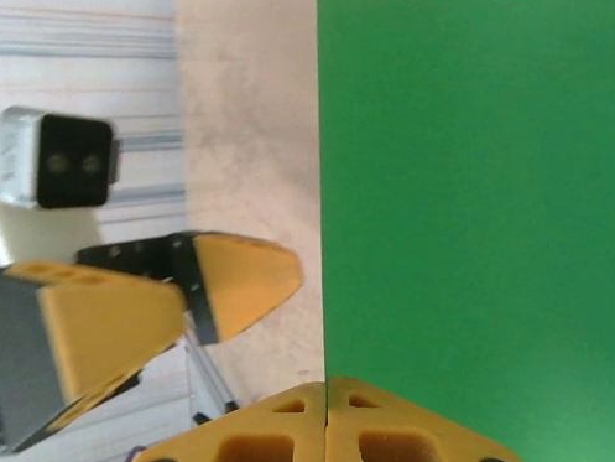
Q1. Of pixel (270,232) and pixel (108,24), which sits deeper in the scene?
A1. pixel (108,24)

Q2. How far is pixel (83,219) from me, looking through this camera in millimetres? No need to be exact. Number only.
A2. 237

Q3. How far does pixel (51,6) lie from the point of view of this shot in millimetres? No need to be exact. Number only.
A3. 537

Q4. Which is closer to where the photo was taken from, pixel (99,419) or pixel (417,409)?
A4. pixel (417,409)

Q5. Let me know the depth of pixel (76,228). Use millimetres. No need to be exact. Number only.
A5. 233

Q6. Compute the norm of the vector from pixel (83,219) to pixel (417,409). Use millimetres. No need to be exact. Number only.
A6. 205

